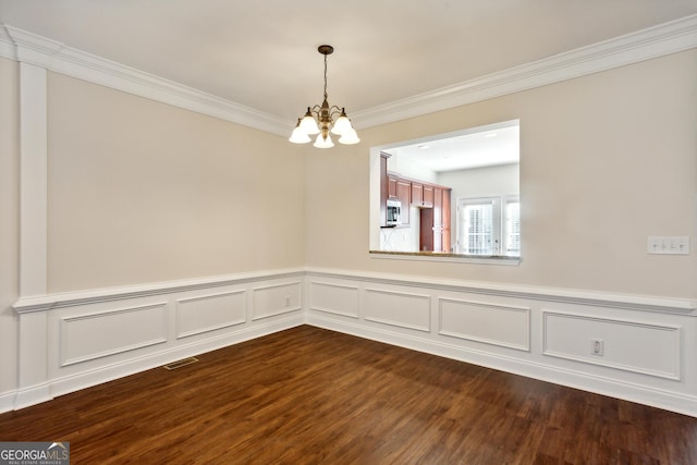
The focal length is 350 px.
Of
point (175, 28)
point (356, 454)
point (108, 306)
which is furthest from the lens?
point (108, 306)

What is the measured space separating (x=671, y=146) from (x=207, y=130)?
165 inches

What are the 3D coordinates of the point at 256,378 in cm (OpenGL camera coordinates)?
(-83, -132, -313)

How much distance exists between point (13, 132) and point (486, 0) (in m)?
3.50

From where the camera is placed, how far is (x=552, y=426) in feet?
7.78

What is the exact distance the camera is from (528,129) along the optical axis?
3.21 meters

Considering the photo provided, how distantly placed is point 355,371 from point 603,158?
9.32ft

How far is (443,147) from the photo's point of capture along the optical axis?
20.4ft

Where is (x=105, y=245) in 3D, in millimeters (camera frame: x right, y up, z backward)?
(-2160, -116, -3070)

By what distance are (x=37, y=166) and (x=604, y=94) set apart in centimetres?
456

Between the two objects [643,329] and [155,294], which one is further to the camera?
[155,294]

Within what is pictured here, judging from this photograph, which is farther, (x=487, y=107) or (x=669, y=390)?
(x=487, y=107)

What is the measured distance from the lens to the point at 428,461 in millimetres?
2021

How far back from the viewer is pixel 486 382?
305 cm

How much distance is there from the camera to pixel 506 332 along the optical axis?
3311 mm

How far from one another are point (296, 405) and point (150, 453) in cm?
98

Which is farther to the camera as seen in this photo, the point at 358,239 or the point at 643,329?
the point at 358,239

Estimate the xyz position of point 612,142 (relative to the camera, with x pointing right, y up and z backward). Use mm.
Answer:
(2142, 733, -2807)

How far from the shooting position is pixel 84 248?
296 centimetres

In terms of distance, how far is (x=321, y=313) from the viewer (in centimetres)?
480

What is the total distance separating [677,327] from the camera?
2574 mm

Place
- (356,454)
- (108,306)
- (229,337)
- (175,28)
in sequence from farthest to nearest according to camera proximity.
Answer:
(229,337) > (108,306) > (175,28) > (356,454)

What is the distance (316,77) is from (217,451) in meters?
3.10
